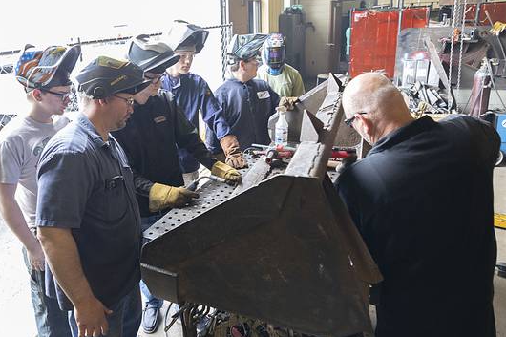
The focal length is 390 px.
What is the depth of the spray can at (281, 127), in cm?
230.9
